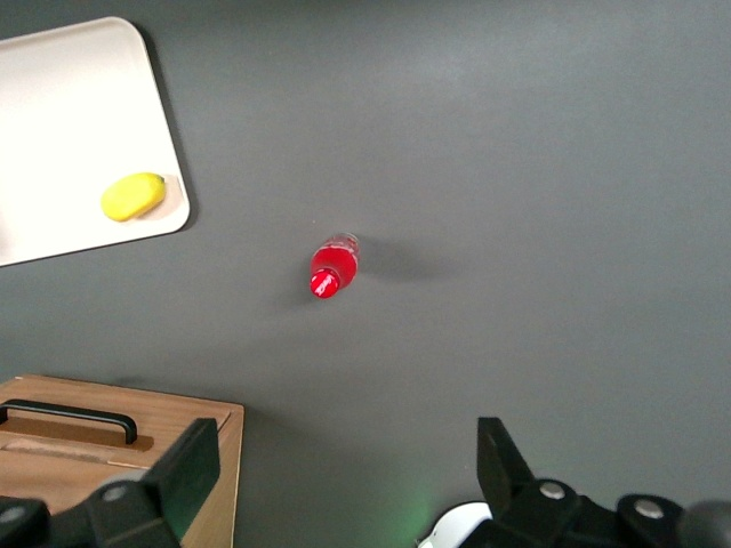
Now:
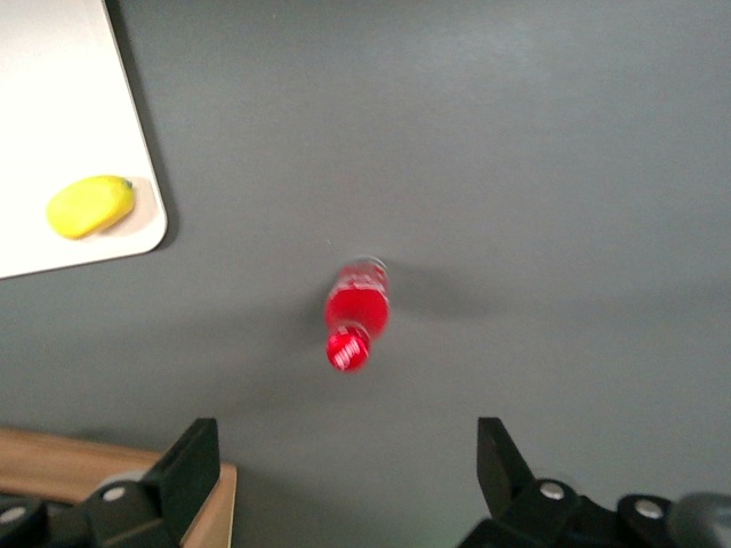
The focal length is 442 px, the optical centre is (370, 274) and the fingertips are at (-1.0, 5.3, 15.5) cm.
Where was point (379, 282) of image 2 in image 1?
[351, 248]
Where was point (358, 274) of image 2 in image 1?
[335, 243]
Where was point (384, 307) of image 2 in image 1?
[352, 264]
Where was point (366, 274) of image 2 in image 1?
[340, 242]
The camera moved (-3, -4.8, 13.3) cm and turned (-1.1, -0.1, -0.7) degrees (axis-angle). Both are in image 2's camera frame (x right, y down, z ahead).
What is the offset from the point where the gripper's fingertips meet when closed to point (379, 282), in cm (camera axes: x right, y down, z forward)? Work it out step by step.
Same point in image 1: (351, 248)
Lens distortion: small
Corrected for the turn = (351, 248) rotated by (1.1, 0.1, 0.7) degrees = (352, 239)
Disparity in y = 239 - 282 = -43 px
Pixels from centre = 239 - 274 = -35 px
Depth = (focal length * move down - pixels from centre * move ahead) / disparity = (442 * (-4.8) - (-35) * 13.3) / (-43) = (-2121.6 - (-465.5)) / (-43) = -1656.1 / (-43) = 38.5 cm
Right of the camera = (x - centre x) * depth / focal length = (379 - 370) * 38.5 / 442 = 0.8 cm
Down from the camera = (y - centre y) * depth / focal length = (282 - 274) * 38.5 / 442 = 0.7 cm
From the fingertips = (right, down, depth) - fingertips = (0.8, 0.7, 38.5) - (-1.0, 5.3, 15.5) = (1.8, -4.6, 23.0) cm
If I closed now, would that point be between the fingertips? no
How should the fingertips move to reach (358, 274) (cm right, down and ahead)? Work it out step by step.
Same point in image 1: (335, 243)
Lens distortion: small
Corrected for the turn = (335, 243) rotated by (1.1, 0.1, 0.7) degrees = (336, 234)
Disparity in y = 234 - 274 = -40 px
Pixels from centre = 234 - 274 = -40 px
Depth = (focal length * move down - pixels from centre * move ahead) / disparity = (442 * (-4.8) - (-40) * 13.3) / (-40) = (-2121.6 - (-532)) / (-40) = -1589.6 / (-40) = 39.7 cm
Right of the camera = (x - centre x) * depth / focal length = (358 - 370) * 39.7 / 442 = -1.1 cm
Down from the camera = (y - centre y) * depth / focal length = (274 - 274) * 39.7 / 442 = 0.0 cm
From the fingertips = (right, down, depth) - fingertips = (-1.1, 0.0, 39.7) - (-1.0, 5.3, 15.5) = (-0.1, -5.3, 24.2) cm
If I closed now, would that point be between the fingertips? no
